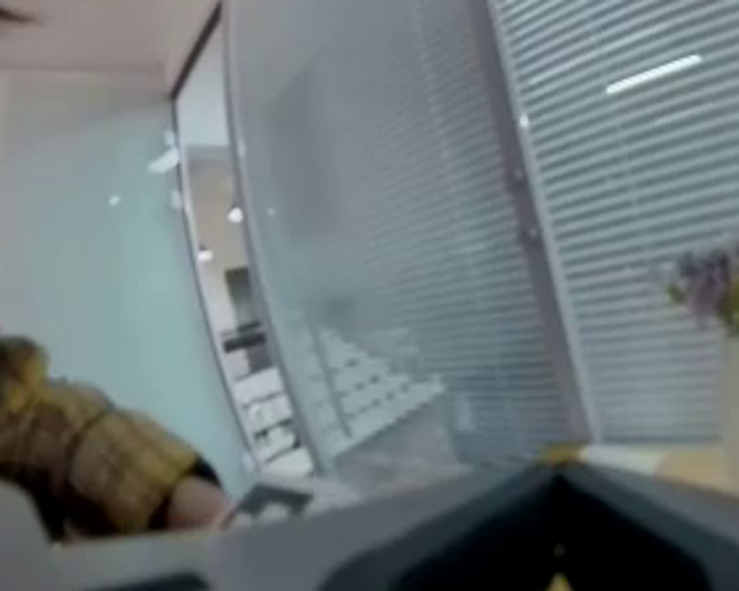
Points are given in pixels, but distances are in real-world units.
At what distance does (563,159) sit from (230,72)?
4.455 feet

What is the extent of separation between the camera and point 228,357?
7.271 ft

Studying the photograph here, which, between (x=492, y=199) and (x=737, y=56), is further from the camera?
(x=492, y=199)

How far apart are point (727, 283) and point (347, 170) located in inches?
33.53

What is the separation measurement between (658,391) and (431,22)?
78.8cm

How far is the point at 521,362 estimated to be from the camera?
2.232 ft

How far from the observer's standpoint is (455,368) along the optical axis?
0.818 m

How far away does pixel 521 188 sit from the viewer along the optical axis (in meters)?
0.594

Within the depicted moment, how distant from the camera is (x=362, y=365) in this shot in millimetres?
1083

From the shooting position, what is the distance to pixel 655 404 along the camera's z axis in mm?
489

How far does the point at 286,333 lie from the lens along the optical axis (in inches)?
54.81

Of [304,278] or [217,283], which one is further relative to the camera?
[217,283]

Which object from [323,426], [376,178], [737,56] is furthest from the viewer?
[323,426]

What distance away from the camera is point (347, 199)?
983 mm

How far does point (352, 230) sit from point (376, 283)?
5.56 inches

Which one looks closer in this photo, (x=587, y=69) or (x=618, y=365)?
(x=587, y=69)

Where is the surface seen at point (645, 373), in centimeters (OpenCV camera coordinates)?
(39.9, 12.8, 49.3)

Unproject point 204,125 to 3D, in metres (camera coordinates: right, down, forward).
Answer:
(-0.883, -0.825, 2.069)

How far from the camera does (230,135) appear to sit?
4.821ft

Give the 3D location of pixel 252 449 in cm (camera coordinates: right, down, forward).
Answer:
(-64.1, 78.4, 217.3)

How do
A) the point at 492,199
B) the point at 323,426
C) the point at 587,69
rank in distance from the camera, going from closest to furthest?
1. the point at 587,69
2. the point at 492,199
3. the point at 323,426

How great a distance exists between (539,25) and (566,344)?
1.730 feet

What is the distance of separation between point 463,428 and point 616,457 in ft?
1.256
